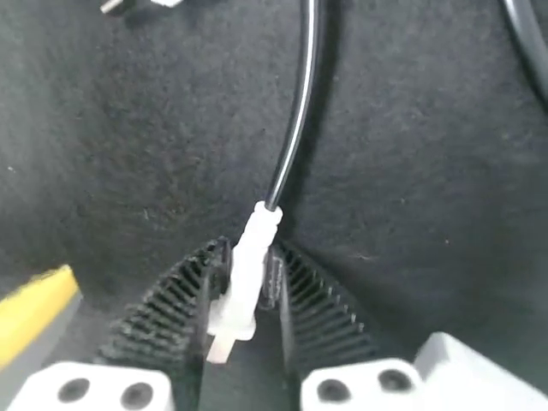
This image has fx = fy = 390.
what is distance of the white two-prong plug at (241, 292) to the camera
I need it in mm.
124 millimetres

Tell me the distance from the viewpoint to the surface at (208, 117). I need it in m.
0.110 metres

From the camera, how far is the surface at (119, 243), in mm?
130 millimetres

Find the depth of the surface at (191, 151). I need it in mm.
114 millimetres

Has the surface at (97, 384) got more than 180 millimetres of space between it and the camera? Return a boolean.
false

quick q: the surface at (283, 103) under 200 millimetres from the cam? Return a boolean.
true

